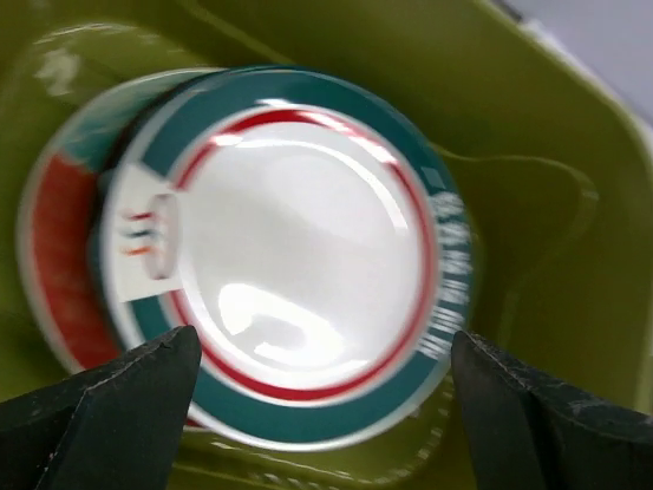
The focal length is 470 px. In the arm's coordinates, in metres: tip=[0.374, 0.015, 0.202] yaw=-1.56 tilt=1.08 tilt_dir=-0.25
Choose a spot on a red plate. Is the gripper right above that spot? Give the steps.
Red plate: pixel (59, 272)
Spot straight below the gripper: (248, 344)
Gap right in the image ≈ -0.090 m
Gap up in the image ≈ 0.035 m
Image right, in the arm's axes = (cos(yaw), sin(yaw)) = (cos(-1.56), sin(-1.56)) = (0.011, -1.000)
Image up, in the arm's axes = (-sin(yaw), cos(yaw)) = (1.000, 0.011)
Move = gap right × image right + gap up × image up = -0.090 × (0.011, -1.000) + 0.035 × (1.000, 0.011) = (0.034, 0.090) m
Target = tip + move = (0.374, 0.015) + (0.034, 0.090) = (0.408, 0.105) m
Distance to move = √(0.034² + 0.090²) = 0.096 m
Lined up (within 0.02 m)? 0.096 ≥ 0.02, so no
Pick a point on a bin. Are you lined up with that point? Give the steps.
Bin: pixel (561, 213)
Spot straight below the gripper: (248, 344)
Gap right in the image ≈ 0.211 m
Gap up in the image ≈ 0.091 m
Image right, in the arm's axes = (cos(yaw), sin(yaw)) = (cos(-1.56), sin(-1.56)) = (0.011, -1.000)
Image up, in the arm's axes = (-sin(yaw), cos(yaw)) = (1.000, 0.011)
Move = gap right × image right + gap up × image up = 0.211 × (0.011, -1.000) + 0.091 × (1.000, 0.011) = (0.093, -0.210) m
Target = tip + move = (0.374, 0.015) + (0.093, -0.210) = (0.467, -0.195) m
Distance to move = √(0.093² + (-0.210)²) = 0.230 m
Lined up (within 0.02 m)? 0.230 ≥ 0.02, so no
